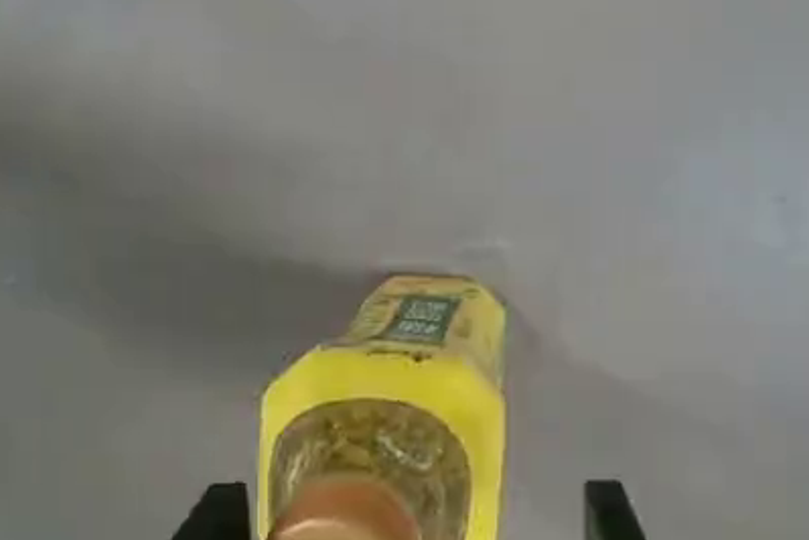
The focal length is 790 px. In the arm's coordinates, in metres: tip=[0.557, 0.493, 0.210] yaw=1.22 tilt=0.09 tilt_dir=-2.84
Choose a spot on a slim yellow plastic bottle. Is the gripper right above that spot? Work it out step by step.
Slim yellow plastic bottle: at (394, 437)
Going straight down, the gripper lands at: (421, 501)
Gap right in the image ≈ -0.007 m
Gap up in the image ≈ 0.010 m
Image right, in the arm's axes = (cos(yaw), sin(yaw)) = (cos(1.22), sin(1.22)) = (0.344, 0.939)
Image up, in the arm's axes = (-sin(yaw), cos(yaw)) = (-0.939, 0.344)
Move = gap right × image right + gap up × image up = -0.007 × (0.344, 0.939) + 0.010 × (-0.939, 0.344) = (-0.012, -0.003) m
Target = tip + move = (0.557, 0.493) + (-0.012, -0.003) = (0.545, 0.490) m
Length of the move = √((-0.012)² + (-0.003)²) = 0.012 m
Lined up (within 0.02 m)? 0.012 < 0.02, so yes
